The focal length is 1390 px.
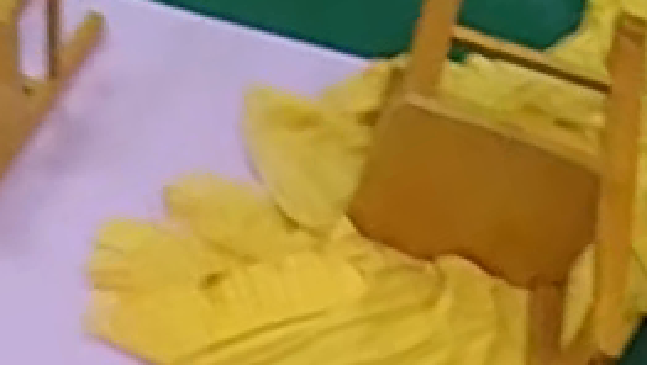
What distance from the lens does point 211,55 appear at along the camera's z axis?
75.93 inches

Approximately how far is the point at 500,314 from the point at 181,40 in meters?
0.592

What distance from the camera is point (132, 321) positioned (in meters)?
1.656

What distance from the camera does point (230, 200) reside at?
1752 millimetres

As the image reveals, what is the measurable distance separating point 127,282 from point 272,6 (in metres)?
0.884

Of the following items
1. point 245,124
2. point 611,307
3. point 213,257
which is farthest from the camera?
point 245,124

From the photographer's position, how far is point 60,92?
6.055 feet

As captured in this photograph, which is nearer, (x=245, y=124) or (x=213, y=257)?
(x=213, y=257)

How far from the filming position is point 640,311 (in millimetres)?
1775

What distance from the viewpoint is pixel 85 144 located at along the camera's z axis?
5.878 ft

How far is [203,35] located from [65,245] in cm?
42.0

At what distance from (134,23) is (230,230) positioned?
366 millimetres

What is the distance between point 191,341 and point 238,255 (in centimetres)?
15.9

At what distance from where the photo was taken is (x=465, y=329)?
1.680 m

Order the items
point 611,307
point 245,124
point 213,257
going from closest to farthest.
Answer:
point 611,307 < point 213,257 < point 245,124

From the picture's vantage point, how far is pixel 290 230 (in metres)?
1.738

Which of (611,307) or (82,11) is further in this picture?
(82,11)

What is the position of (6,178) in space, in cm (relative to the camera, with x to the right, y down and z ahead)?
(-39.8, -0.4, 173.3)

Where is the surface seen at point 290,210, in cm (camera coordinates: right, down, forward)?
(-4.2, 3.6, 176.8)

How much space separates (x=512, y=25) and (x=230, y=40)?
0.531m

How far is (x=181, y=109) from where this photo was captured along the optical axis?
6.135ft

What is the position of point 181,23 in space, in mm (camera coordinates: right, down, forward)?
(-199, -224, 1943)

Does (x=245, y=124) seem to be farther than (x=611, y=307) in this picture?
Yes
